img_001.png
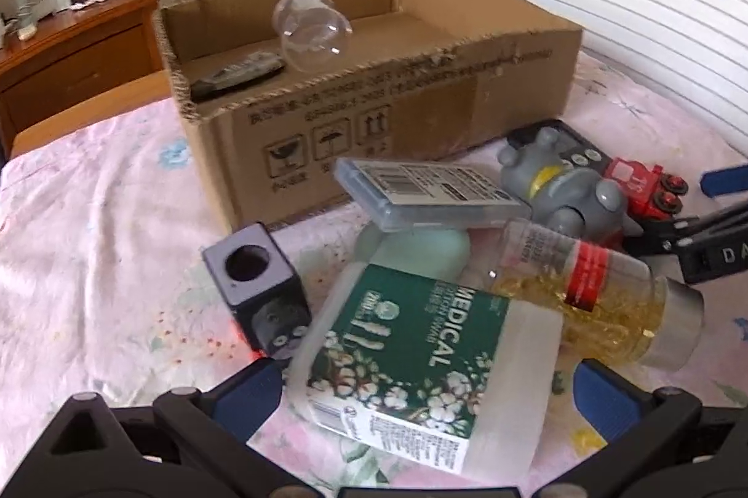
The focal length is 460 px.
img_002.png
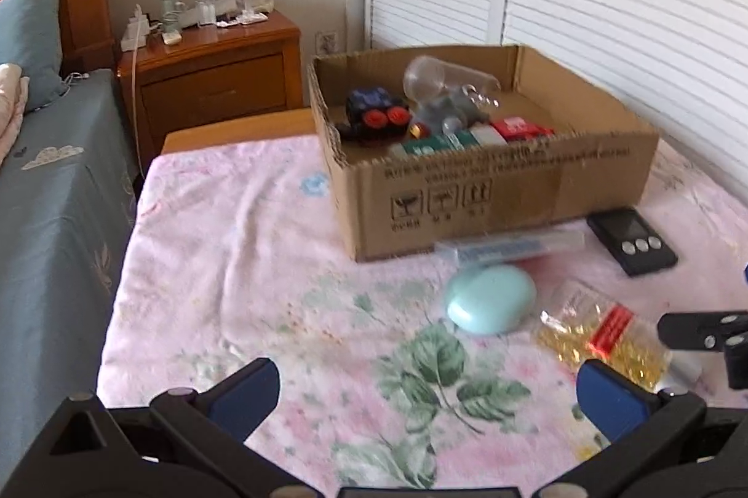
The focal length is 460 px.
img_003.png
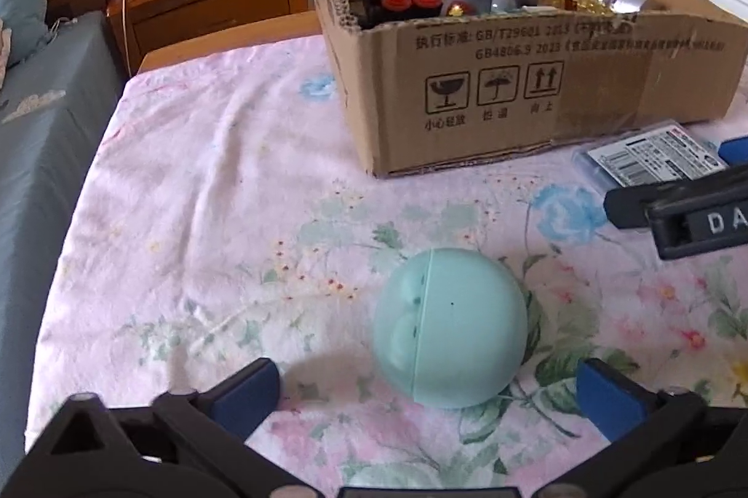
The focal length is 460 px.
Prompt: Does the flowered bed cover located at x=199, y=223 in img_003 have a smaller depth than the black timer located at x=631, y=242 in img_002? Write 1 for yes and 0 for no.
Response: 1

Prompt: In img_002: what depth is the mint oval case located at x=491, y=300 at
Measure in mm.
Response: 264

